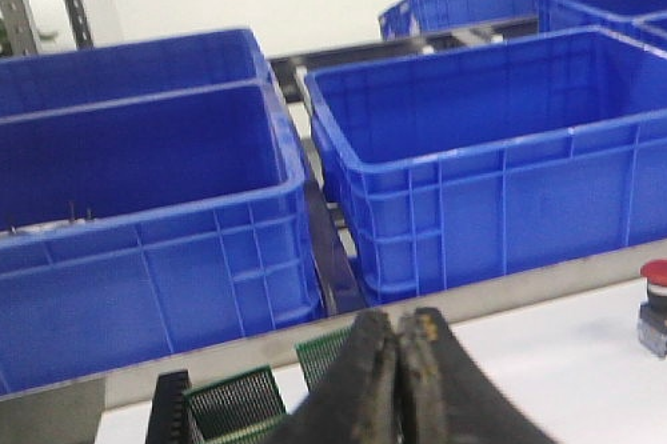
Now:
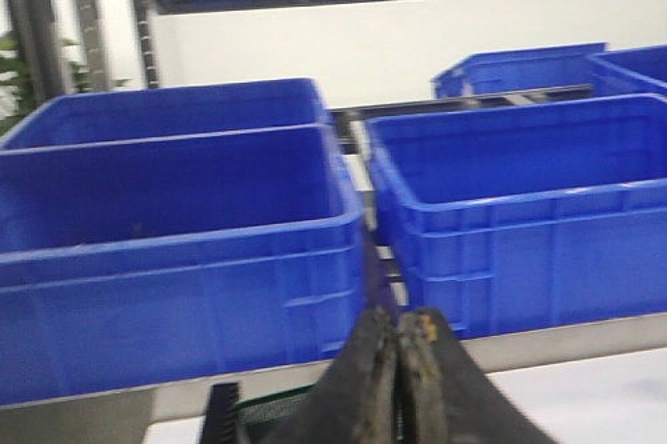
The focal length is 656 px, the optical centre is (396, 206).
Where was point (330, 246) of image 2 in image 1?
[275, 215]
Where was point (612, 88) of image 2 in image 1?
[559, 21]
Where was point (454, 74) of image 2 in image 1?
[400, 9]
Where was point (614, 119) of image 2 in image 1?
[559, 57]
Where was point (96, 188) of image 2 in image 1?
[26, 165]
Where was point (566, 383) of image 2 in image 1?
[519, 330]
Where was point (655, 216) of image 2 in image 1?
[599, 160]
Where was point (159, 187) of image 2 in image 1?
[93, 158]
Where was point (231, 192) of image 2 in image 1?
[171, 159]
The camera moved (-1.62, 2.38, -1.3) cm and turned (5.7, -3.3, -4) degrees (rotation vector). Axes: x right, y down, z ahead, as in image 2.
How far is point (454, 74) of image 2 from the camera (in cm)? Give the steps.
In image 1: (400, 9)
Lens distortion: small
Corrected for the turn = (400, 9) rotated by (-5.7, 3.3, 4) degrees = (448, 80)
Disparity in x = 448 - 454 = -6 px, too small to triangulate
Depth by eye: about 200.3 cm
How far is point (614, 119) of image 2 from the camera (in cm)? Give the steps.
In image 1: (559, 57)
Lens distortion: small
Corrected for the turn = (559, 57) rotated by (-5.7, 3.3, 4) degrees = (604, 135)
Disparity in y = 135 - 119 = 16 px
Pixels from centre = 135 - 206 = -71 px
Depth = (focal length * move down - pixels from centre * move ahead) / disparity = (656 * 2.38 - (-71) * (-1.3)) / 16 = (1561.28 - 92.3) / 16 = 1468.98 / 16 = 91.8 cm
